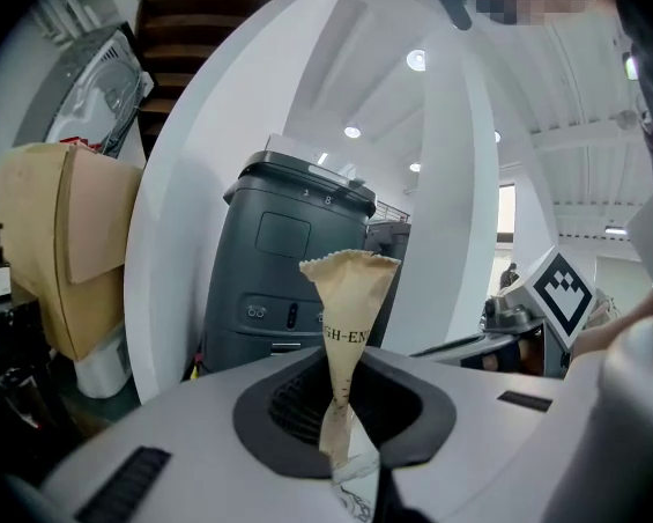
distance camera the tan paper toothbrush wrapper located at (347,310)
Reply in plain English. Seen from the camera, the tan paper toothbrush wrapper located at (347,310) lies at a depth of 0.08 m.
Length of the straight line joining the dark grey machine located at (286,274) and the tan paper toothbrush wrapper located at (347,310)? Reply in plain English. The Euclidean distance from the dark grey machine located at (286,274) to the tan paper toothbrush wrapper located at (347,310) measures 0.48 m.
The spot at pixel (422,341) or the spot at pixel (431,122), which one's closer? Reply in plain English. From the camera's viewpoint, the closer of the spot at pixel (431,122) and the spot at pixel (422,341) is the spot at pixel (422,341).
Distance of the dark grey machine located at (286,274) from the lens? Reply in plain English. The camera depth at the dark grey machine located at (286,274) is 0.54 m.
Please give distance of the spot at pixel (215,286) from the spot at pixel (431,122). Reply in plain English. The direct distance between the spot at pixel (215,286) and the spot at pixel (431,122) works out to 1.04 m.
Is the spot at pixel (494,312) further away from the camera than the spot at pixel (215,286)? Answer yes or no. No
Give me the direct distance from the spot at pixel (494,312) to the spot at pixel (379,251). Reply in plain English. The Euclidean distance from the spot at pixel (494,312) to the spot at pixel (379,251) measures 0.81 m.
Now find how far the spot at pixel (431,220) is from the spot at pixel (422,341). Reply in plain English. The distance separating the spot at pixel (422,341) and the spot at pixel (431,220) is roughly 0.39 m.
